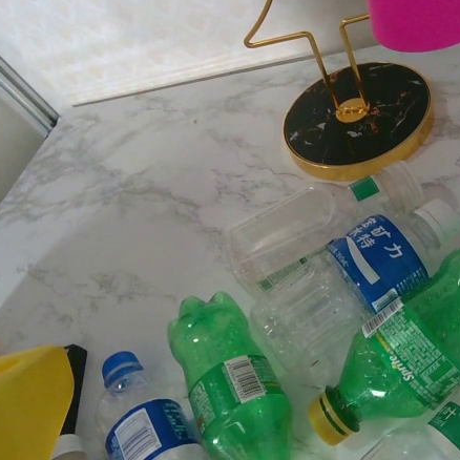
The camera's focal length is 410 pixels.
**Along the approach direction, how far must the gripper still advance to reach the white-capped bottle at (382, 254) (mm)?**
around 166 mm

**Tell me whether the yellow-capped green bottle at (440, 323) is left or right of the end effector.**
right

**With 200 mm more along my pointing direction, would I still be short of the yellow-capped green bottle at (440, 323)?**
no

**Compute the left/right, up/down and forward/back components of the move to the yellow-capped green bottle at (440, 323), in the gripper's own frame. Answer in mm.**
94 mm to the right, 84 mm down, 117 mm forward

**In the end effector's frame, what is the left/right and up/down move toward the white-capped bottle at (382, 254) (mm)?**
71 mm to the right, 67 mm down

